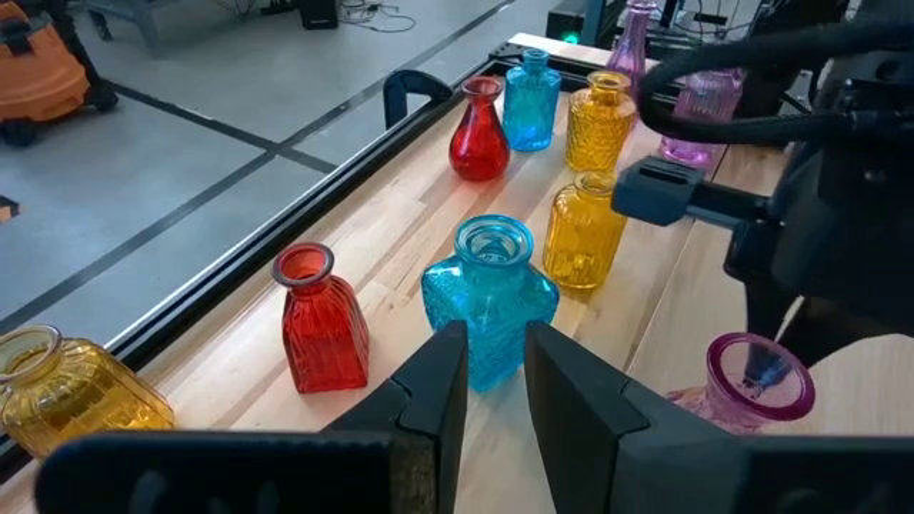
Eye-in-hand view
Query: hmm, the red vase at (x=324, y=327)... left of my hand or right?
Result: left
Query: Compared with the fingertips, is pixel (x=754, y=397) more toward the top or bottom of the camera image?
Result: bottom
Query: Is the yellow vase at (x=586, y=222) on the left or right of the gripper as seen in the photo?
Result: right
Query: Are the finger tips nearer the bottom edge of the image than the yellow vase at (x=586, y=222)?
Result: yes
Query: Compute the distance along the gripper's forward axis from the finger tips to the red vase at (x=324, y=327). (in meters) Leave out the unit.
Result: 0.17
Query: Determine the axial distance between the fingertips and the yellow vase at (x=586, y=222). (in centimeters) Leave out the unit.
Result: 25
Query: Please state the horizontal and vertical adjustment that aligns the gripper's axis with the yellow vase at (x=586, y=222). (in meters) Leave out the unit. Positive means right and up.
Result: [0.09, -0.04]
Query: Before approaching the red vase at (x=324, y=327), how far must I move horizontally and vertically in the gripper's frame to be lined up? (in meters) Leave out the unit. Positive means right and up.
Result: [-0.10, -0.09]
